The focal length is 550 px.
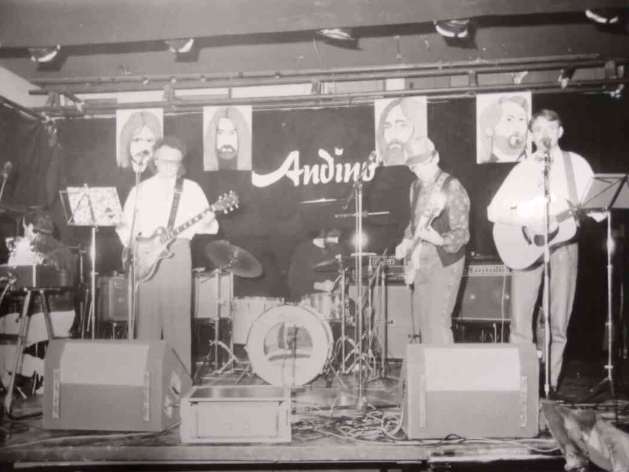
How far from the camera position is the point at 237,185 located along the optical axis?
7.76 meters

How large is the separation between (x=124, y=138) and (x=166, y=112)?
68 cm

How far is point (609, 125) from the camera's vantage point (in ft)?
23.5

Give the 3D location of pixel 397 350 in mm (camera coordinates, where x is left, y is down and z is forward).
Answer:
(-1043, 1435, 6954)

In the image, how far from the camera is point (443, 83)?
8767 mm

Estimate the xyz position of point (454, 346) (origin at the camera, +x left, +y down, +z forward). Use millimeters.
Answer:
(-934, 741, 3708)

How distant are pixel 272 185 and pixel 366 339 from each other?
2.50 meters

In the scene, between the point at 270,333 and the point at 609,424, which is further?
the point at 270,333

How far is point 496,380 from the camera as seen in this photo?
11.8 feet

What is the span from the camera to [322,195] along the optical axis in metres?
7.62

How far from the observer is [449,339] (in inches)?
170

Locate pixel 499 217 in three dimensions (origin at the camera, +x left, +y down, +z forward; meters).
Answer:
(-1.53, -0.15, 4.58)

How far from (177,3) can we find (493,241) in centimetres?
486

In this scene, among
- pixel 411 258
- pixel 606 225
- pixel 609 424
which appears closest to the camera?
pixel 609 424

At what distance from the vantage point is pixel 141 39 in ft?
17.1

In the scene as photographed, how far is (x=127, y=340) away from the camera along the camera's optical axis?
13.2 feet

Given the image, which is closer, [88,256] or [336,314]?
[336,314]

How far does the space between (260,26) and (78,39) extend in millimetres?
1749

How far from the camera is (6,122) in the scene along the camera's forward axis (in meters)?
6.79

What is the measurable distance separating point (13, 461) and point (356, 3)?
14.6 ft

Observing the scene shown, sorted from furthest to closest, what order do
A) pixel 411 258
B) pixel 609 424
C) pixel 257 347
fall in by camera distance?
pixel 257 347, pixel 411 258, pixel 609 424

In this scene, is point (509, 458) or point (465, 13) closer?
point (509, 458)

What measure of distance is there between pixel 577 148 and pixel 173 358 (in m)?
5.91
